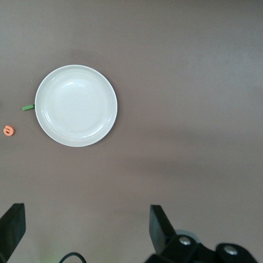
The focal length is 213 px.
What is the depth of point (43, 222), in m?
0.62
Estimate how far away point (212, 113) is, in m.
0.53
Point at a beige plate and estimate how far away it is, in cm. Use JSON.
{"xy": [76, 105], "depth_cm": 52.9}
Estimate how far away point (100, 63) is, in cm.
50.7
